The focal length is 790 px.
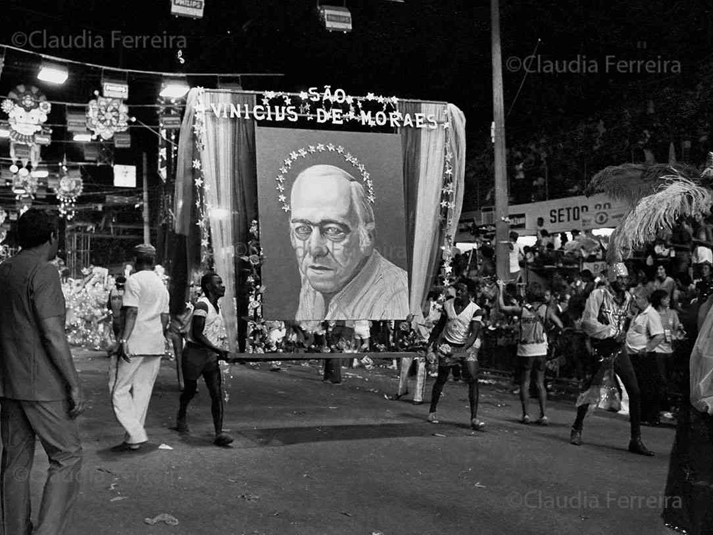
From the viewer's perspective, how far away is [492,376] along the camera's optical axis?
1689 centimetres

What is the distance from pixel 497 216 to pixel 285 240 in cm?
723

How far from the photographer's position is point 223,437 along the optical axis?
8.51m

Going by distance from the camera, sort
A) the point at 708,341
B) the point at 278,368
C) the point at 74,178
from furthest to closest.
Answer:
1. the point at 74,178
2. the point at 278,368
3. the point at 708,341

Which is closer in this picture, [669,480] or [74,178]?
[669,480]

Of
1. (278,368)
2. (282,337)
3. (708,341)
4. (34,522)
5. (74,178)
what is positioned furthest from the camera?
(74,178)

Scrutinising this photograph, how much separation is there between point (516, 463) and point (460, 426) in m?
2.37

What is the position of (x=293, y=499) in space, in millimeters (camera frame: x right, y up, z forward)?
(-508, -1876, 6362)

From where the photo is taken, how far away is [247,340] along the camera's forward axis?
903cm

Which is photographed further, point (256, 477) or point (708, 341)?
point (256, 477)

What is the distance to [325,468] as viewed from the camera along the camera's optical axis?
7.61m

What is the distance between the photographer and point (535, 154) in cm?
2126

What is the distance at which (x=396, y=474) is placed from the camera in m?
7.39

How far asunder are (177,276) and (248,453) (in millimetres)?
2563

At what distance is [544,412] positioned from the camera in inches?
424

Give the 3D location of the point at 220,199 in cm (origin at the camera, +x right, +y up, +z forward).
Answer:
(-156, 78, 901)

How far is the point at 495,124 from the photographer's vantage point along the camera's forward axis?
15604mm

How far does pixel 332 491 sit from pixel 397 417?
447 cm

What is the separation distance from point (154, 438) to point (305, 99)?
14.2ft

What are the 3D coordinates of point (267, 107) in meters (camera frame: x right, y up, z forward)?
(-1.05, 1.88, 9.28)

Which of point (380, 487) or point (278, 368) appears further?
point (278, 368)

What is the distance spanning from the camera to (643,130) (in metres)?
17.6

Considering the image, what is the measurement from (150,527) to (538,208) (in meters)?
15.9
